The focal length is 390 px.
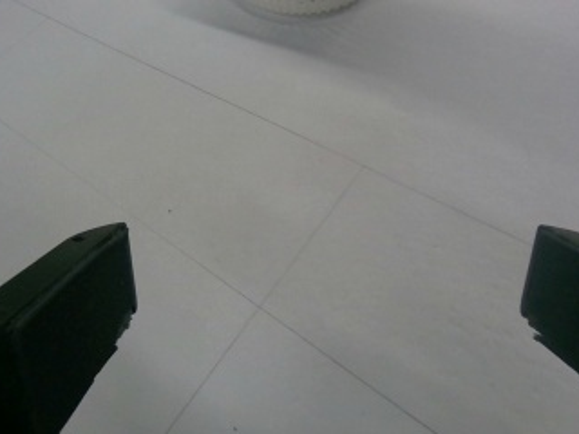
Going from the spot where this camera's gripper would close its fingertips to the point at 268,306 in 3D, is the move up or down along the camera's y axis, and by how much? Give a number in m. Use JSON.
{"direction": "down", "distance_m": 0.036}

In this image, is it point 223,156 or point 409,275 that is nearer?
point 409,275

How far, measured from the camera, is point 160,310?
0.194 meters

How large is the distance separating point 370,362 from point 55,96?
0.276m

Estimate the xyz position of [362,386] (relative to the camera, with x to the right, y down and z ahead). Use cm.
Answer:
(3.1, 7.1, 16.4)

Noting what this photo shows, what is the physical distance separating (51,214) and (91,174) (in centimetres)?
3.3

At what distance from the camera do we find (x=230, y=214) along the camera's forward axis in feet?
0.699

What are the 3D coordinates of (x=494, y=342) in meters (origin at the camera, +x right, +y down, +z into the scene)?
(0.086, 0.053, 0.164)

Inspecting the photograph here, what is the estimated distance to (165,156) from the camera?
9.41 inches

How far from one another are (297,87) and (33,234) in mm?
180

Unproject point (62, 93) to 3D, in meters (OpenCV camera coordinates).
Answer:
(-0.164, -0.089, 0.282)

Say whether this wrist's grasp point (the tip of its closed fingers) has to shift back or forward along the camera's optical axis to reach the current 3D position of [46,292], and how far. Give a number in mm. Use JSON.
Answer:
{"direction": "back", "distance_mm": 50}

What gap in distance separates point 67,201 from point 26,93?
11.6cm

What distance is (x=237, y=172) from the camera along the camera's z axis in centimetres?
22.5

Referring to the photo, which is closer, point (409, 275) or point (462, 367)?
point (462, 367)

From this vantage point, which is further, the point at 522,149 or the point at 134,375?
the point at 522,149

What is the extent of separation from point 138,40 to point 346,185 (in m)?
0.205

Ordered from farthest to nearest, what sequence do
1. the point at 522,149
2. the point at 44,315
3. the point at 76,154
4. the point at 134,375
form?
the point at 76,154, the point at 522,149, the point at 134,375, the point at 44,315

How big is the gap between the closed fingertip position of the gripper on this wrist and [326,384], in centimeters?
8.5

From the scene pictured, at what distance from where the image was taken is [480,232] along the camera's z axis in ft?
0.613

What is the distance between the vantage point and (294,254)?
0.645 feet

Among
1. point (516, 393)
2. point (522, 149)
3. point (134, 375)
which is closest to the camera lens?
point (516, 393)

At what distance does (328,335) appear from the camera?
6.93 inches

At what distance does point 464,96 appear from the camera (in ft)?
0.736

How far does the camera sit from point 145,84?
0.272m

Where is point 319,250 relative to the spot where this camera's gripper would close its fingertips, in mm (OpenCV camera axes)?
(6, 10, 83)

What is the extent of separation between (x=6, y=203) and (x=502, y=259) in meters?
0.281
